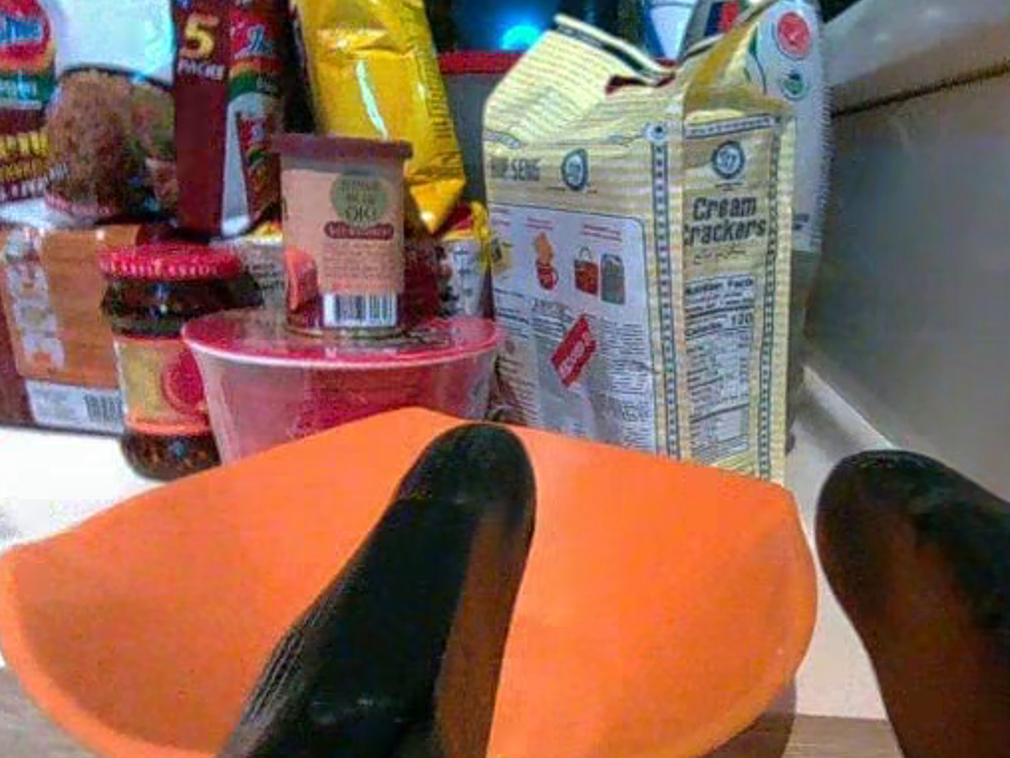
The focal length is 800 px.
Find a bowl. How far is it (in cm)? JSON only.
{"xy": [279, 384], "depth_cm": 29.7}
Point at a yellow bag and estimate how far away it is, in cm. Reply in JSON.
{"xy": [376, 86], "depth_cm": 39.8}
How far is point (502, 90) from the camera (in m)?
0.399
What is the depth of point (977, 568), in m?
0.072
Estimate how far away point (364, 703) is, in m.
0.057
